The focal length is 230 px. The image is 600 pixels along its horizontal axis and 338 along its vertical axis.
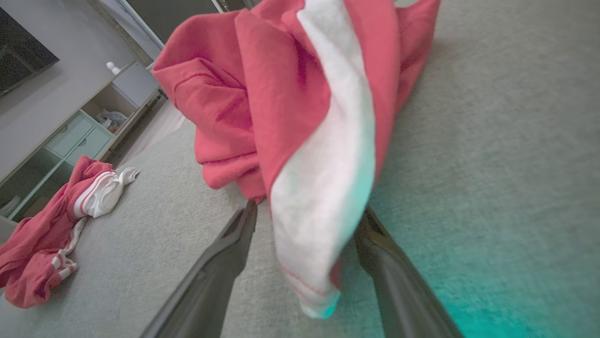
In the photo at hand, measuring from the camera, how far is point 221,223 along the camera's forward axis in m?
0.14

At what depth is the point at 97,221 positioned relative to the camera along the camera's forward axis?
0.851ft

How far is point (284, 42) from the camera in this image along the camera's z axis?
115mm

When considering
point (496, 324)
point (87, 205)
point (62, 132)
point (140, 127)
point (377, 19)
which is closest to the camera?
point (496, 324)

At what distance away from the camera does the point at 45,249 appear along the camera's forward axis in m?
0.24

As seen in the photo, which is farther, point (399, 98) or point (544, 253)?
point (399, 98)

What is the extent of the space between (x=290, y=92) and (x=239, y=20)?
5.3 centimetres

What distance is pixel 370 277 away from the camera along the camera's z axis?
8.7 cm

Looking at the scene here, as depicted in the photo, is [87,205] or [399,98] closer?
[399,98]

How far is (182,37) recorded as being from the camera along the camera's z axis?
0.13 metres

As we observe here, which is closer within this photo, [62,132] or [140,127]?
[62,132]

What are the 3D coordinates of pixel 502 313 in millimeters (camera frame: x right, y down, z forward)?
(60, 37, 65)

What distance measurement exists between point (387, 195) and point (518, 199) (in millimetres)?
44

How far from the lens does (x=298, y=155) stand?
3.61 inches

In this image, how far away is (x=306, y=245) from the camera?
77 millimetres

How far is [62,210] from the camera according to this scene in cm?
26.5

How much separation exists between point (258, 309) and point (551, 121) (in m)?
0.14

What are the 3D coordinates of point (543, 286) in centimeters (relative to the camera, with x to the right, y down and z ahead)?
(7.1, 2.9, 6.4)

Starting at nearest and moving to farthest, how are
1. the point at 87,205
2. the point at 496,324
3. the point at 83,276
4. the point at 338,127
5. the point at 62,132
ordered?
1. the point at 496,324
2. the point at 338,127
3. the point at 83,276
4. the point at 87,205
5. the point at 62,132

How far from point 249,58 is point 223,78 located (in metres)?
0.03

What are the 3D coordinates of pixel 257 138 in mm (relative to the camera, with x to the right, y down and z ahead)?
(-19, -22, 102)

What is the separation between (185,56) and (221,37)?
0.02 m

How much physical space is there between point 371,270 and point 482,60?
0.13 metres
